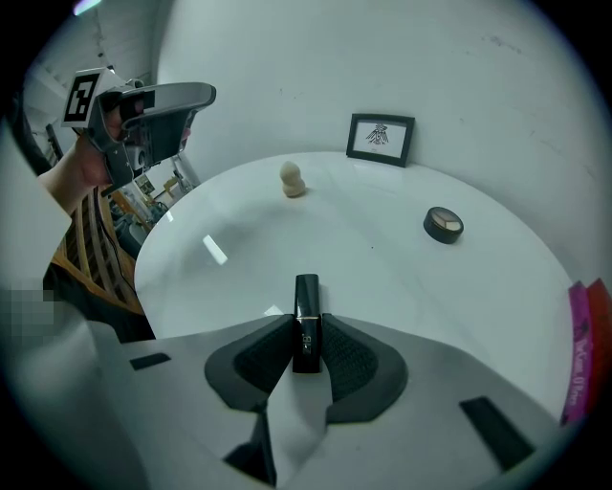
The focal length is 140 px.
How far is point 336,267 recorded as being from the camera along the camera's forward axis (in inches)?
5.61

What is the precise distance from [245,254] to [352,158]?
348 millimetres

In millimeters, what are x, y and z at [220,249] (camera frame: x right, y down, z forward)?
(-124, 6, 193)

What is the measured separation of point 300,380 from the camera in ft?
0.295

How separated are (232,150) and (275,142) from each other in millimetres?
466

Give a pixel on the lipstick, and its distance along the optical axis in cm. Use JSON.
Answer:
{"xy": [307, 322], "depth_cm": 10.6}

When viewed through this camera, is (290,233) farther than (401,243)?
Yes

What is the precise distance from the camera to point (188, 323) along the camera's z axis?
12.4 cm

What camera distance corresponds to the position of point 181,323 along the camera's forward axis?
125 millimetres

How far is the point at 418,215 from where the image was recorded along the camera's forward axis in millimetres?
168

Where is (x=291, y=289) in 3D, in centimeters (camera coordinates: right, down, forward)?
(-1.4, 4.2, 13.5)

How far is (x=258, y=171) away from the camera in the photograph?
0.385 metres

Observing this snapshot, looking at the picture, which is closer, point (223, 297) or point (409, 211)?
point (223, 297)

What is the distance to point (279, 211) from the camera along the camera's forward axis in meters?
0.224

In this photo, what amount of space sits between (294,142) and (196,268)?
521 mm

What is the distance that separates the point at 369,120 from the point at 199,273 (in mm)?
462

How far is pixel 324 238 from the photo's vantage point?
6.69 inches

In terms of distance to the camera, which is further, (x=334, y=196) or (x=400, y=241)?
(x=334, y=196)
